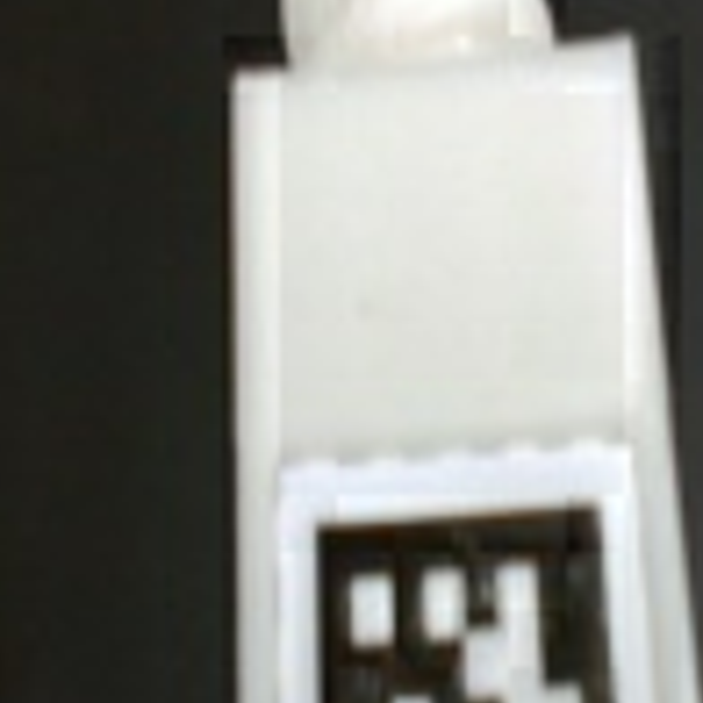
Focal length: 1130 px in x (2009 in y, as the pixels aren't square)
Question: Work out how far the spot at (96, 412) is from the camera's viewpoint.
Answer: The spot at (96, 412) is at a depth of 7.0 in.

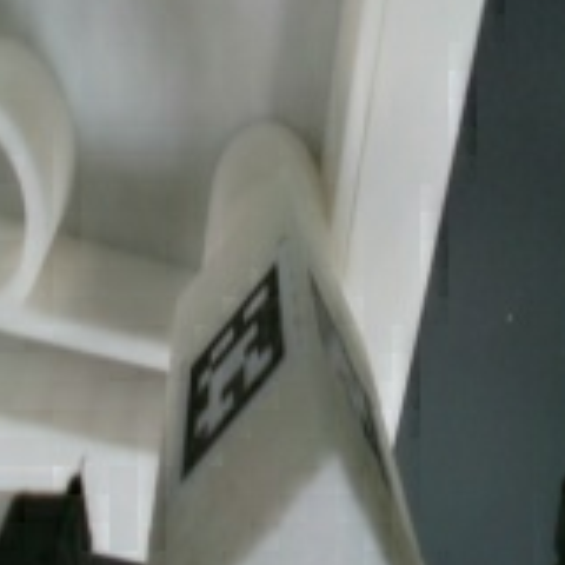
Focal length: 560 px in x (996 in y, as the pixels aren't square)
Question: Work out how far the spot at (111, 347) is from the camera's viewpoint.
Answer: The spot at (111, 347) is at a depth of 5.6 in.

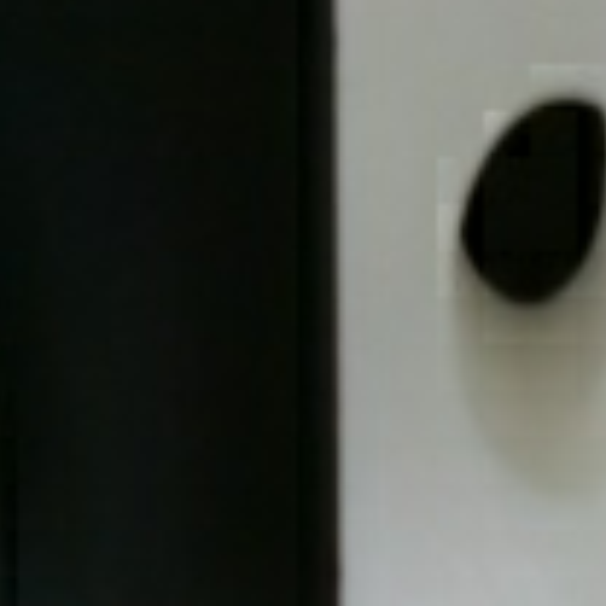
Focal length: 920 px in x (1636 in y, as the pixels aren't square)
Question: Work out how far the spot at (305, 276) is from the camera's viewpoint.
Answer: The spot at (305, 276) is at a depth of 3.7 in.

